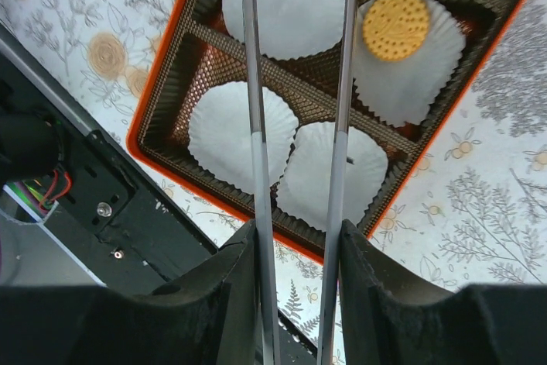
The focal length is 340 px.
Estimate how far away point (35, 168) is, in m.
0.293
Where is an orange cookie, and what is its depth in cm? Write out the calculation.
Pixel: (396, 20)
Edges: (362, 27), (428, 27)
Size in pixels = 428 - 362 = 66 px
Physical size ≈ 4.7 cm
Depth = focal length * physical size / size in pixels = 340 * 4.7 / 66 = 24.2 cm
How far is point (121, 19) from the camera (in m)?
0.292
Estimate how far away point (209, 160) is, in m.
0.297
